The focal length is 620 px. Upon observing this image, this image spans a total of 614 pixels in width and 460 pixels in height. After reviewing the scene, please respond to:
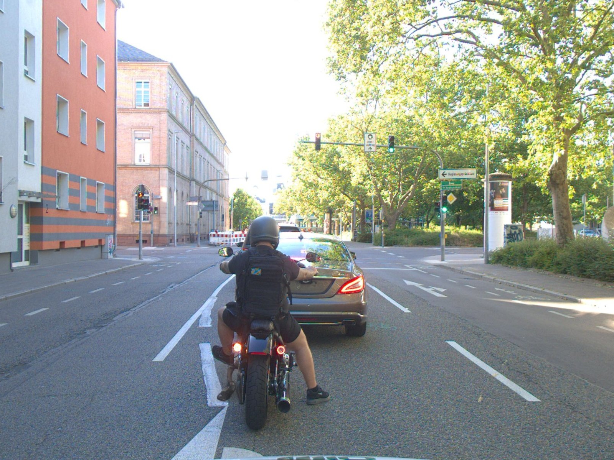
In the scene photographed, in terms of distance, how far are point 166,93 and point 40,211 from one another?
1098 inches

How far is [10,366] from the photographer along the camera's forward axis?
7.04 m

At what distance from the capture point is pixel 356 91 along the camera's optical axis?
23.7 m

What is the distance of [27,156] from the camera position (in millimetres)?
20994

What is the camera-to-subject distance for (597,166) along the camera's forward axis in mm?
26552

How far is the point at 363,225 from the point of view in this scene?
77569 millimetres

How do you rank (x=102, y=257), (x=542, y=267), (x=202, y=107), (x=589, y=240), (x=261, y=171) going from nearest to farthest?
(x=589, y=240) → (x=542, y=267) → (x=102, y=257) → (x=261, y=171) → (x=202, y=107)

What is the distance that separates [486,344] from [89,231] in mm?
21927

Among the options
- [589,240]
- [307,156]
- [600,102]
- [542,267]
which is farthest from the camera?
[307,156]

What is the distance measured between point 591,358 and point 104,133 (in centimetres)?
2593

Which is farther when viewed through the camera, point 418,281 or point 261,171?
point 261,171

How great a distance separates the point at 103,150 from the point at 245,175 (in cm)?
2320

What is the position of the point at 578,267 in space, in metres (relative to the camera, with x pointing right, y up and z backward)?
(8.19, -1.09, -18.88)

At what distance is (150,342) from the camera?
8344 mm

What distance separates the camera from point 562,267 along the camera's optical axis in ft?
65.7

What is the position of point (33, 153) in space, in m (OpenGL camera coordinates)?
(-9.41, 2.52, -21.07)

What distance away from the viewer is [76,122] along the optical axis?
82.3 feet

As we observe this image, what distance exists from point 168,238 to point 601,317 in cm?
3984

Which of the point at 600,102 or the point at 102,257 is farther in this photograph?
the point at 102,257

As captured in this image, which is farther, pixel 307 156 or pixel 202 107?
pixel 307 156

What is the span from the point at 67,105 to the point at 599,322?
67.8 feet

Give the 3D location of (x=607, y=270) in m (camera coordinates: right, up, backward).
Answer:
(8.01, -1.02, -16.70)

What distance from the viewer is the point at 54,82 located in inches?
890
